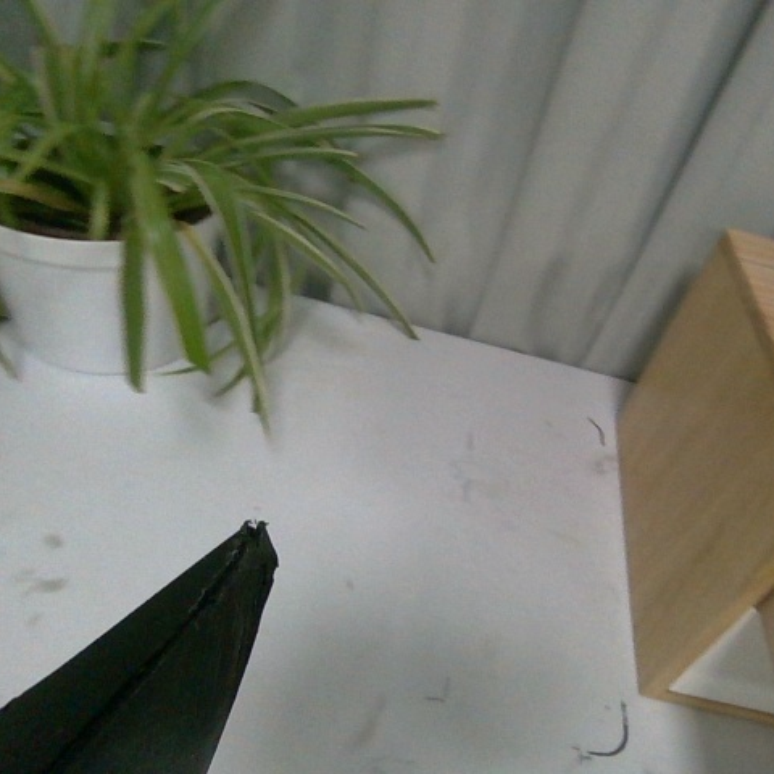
1. Distance of the potted green plant located at (76, 291) from the gripper fingertips in cm?
Approximately 43.7 centimeters
